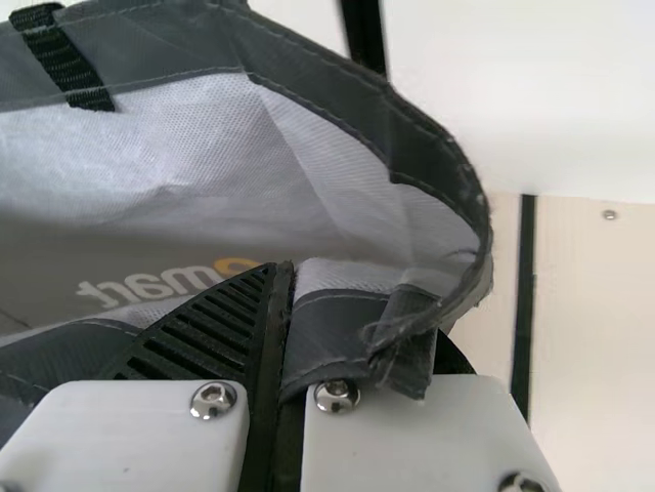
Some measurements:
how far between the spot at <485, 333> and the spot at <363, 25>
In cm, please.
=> About 33.7 cm
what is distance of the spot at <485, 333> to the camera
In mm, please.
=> About 434 mm
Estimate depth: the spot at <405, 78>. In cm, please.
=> About 41.5 cm
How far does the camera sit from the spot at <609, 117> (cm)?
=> About 38.8 cm
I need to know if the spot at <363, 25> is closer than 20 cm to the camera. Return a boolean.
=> False
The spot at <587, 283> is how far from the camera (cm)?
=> About 43.8 cm
